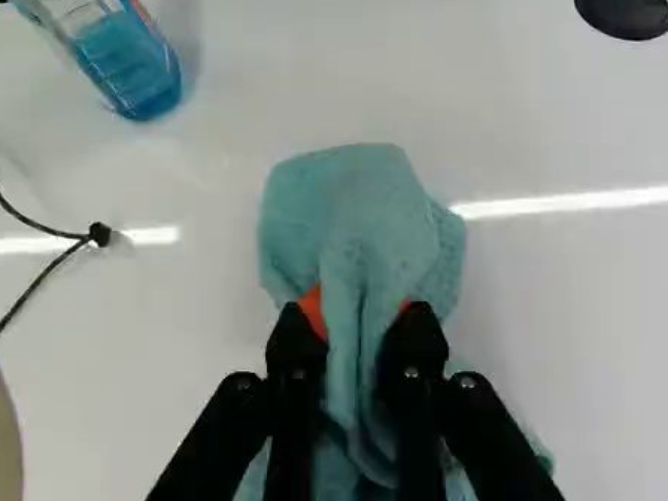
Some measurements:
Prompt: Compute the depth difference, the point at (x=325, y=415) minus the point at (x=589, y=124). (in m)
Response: Approx. -0.148 meters

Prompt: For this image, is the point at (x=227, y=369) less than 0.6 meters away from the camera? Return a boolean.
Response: True

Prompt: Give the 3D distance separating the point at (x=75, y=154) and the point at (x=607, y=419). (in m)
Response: Approx. 0.425 meters

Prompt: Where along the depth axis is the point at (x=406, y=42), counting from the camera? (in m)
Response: Approx. 0.308 meters

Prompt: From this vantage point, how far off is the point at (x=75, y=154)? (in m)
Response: Approx. 0.295 meters

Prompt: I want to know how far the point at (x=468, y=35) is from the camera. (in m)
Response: Approx. 0.306 meters

